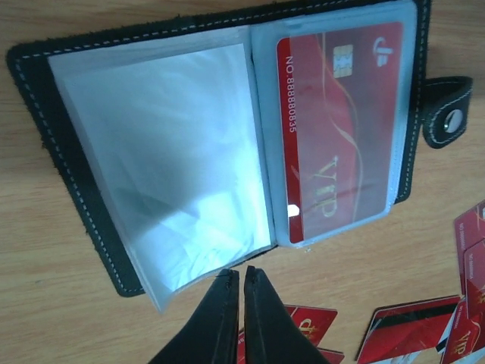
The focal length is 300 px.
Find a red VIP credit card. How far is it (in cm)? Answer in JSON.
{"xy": [339, 76], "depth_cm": 11.0}
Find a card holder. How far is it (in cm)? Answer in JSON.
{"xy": [101, 92], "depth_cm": 8.5}
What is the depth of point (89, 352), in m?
0.14
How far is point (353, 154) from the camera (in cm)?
12.7
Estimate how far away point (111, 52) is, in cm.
8.6
